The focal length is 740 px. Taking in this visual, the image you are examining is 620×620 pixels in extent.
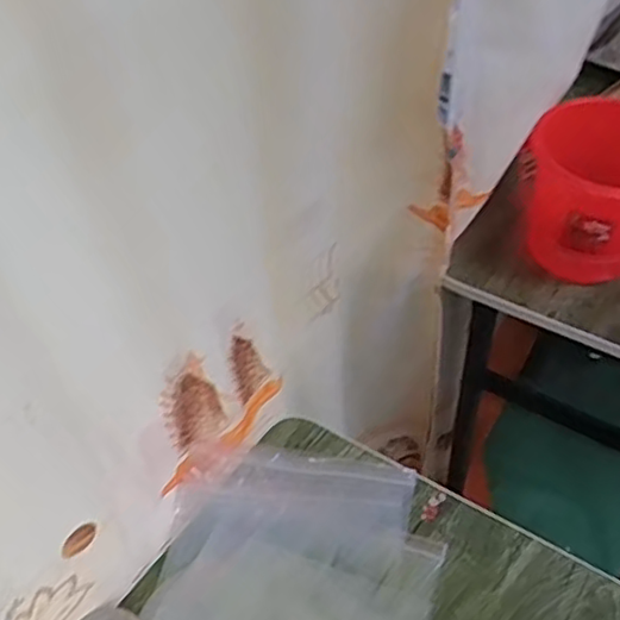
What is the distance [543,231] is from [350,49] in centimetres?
32.7

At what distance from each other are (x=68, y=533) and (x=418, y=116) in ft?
1.91

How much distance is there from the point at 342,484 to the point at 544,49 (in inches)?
20.58

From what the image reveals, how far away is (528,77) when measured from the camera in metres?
0.89

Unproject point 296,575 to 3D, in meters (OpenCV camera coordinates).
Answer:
(-0.014, 0.271, 0.721)

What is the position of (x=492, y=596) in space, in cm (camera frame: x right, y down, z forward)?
(18.4, 28.9, 69.9)

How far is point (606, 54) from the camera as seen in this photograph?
1474 mm

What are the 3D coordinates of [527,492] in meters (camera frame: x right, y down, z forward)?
(0.482, 0.403, 1.568)

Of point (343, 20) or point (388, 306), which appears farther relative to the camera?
point (388, 306)

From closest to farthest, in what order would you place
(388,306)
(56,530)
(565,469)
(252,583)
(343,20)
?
(56,530) → (252,583) → (343,20) → (388,306) → (565,469)

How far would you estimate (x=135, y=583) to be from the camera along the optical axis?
0.71 meters

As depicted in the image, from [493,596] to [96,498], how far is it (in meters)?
0.40

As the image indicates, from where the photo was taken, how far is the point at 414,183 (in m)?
0.95

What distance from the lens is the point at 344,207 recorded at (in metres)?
1.03

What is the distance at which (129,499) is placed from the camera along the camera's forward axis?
65.7cm

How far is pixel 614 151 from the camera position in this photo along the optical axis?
983mm

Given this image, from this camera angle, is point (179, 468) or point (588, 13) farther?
point (588, 13)

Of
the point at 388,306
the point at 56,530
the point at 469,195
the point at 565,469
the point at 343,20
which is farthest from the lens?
the point at 565,469

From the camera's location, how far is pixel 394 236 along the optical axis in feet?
3.39

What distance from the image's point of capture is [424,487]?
2.598 feet

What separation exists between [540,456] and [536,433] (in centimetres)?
6.9

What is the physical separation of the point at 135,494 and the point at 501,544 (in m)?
0.38

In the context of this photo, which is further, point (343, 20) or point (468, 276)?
point (468, 276)
